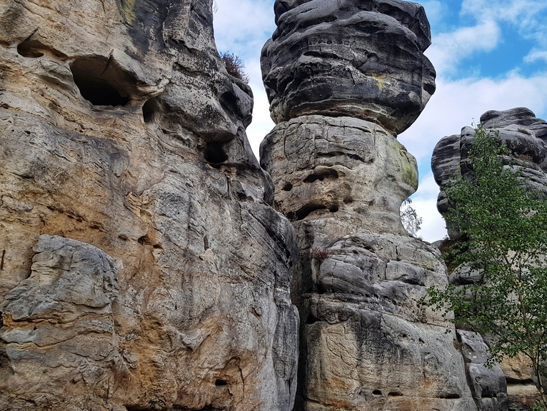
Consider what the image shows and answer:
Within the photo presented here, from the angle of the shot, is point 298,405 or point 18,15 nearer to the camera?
point 18,15

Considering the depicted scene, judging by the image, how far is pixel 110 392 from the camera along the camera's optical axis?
7.20 m

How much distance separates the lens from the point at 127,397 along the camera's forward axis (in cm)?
760

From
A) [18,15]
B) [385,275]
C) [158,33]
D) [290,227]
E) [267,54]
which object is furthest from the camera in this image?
[267,54]

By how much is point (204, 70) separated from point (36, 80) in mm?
3356

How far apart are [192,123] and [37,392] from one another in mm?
5403

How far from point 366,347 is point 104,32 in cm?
895

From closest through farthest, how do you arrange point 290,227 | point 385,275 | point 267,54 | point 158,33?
1. point 158,33
2. point 290,227
3. point 385,275
4. point 267,54

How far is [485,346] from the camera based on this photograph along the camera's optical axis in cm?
1600

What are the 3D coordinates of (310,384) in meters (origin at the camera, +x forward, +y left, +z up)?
(12.69, -0.87, -4.23)

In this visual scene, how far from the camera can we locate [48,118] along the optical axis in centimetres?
760

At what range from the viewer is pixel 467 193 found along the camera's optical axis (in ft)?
49.3

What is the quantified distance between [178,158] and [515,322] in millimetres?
8830

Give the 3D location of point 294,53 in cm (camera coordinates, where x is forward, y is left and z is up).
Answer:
(1830, -73, 522)

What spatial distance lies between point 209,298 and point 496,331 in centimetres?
814

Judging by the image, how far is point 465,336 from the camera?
51.5 feet

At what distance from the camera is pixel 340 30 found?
58.2ft

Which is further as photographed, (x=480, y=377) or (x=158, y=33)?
(x=480, y=377)

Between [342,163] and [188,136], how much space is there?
23.4ft

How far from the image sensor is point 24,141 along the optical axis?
6.98 metres

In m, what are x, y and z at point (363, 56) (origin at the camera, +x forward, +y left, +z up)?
(17.57, -2.96, 4.92)

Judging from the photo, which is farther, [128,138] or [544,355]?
[544,355]

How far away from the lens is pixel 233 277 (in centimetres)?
962
